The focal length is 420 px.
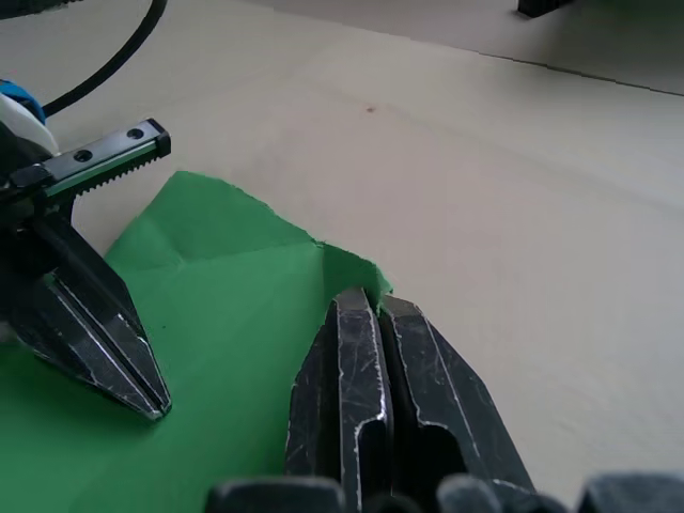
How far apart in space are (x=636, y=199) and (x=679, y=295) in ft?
0.129

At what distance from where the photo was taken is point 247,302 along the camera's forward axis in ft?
0.433

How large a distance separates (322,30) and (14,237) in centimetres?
21.5

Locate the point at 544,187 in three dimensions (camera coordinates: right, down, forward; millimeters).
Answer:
(75, -25, 155)

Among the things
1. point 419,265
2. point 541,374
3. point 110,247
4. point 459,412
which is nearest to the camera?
point 459,412

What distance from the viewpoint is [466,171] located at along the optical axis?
0.546ft

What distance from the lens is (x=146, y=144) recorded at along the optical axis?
13.6 centimetres

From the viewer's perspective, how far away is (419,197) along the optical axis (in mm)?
162

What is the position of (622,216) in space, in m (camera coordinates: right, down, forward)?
(0.096, -0.013, 0.141)

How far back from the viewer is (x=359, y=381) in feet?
0.210

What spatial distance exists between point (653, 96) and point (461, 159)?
88 mm

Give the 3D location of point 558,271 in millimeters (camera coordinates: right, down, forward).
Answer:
(68, 6, 132)

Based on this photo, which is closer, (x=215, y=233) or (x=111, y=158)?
(x=111, y=158)

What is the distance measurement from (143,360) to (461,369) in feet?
0.298

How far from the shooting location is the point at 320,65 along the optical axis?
23.8cm

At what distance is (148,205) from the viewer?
0.188 meters

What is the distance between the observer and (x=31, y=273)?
12.4 centimetres

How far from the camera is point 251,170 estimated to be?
188 millimetres

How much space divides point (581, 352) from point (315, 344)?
82mm

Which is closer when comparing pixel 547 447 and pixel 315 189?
pixel 547 447

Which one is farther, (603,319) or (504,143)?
(504,143)

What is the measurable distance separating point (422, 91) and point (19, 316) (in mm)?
187

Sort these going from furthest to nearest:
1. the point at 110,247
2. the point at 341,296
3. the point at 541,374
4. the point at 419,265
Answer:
the point at 110,247 > the point at 419,265 > the point at 541,374 > the point at 341,296
